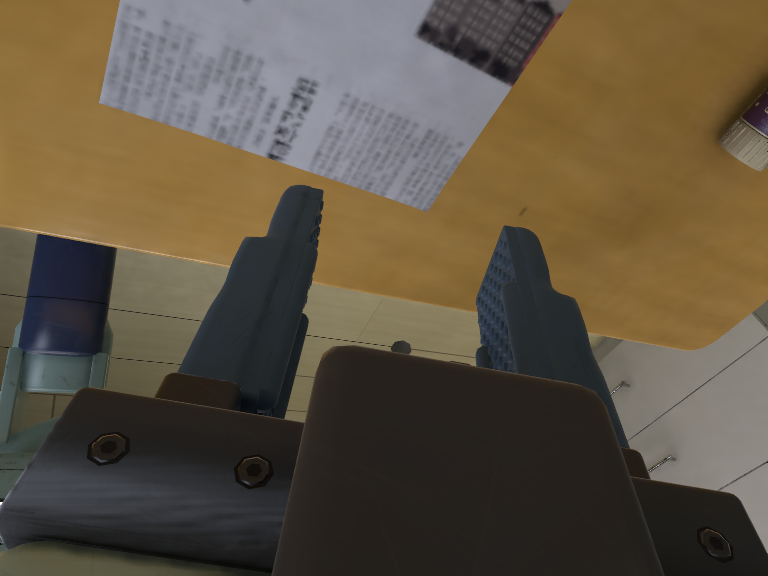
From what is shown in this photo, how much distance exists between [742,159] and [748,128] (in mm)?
14

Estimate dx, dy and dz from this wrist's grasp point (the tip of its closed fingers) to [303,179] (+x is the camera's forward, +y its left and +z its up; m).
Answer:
(0.075, 0.041, 0.035)

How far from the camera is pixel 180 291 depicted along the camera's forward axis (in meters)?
1.307

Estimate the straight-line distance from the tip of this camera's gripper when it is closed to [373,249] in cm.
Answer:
11.4

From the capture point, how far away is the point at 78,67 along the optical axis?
0.598 feet

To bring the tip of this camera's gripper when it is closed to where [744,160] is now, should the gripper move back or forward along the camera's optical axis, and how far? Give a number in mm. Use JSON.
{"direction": "forward", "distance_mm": 92}

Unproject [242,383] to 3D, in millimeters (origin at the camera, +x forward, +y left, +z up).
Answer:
(90, 24, -16)

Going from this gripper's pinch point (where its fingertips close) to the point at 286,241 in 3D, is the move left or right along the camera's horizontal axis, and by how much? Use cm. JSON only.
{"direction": "left", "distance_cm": 2.8}

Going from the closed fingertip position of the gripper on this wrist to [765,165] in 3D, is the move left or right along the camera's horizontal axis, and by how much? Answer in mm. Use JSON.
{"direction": "right", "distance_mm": 173}

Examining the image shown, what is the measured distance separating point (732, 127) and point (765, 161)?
22 millimetres

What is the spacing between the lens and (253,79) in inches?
7.76

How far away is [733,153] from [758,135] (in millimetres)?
12

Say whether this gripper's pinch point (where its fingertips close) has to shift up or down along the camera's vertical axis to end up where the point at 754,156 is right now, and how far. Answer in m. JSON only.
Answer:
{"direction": "up", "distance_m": 0.049}

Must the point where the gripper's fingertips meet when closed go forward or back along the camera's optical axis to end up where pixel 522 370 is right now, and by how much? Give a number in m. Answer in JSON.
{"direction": "back", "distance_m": 0.050}

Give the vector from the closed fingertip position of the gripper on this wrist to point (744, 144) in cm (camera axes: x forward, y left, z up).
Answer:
(9.0, -16.1, 5.4)

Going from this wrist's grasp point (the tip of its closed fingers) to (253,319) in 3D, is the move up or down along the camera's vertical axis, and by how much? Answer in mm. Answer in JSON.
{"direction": "down", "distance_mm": 18}

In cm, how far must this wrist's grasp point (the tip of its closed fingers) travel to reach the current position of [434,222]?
11.2

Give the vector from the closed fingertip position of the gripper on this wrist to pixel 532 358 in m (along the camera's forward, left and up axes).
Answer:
(-0.049, -0.024, -0.026)

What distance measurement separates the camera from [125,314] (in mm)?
1324

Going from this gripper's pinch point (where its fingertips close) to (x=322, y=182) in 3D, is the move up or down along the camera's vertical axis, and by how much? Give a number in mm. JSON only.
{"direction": "up", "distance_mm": 34}
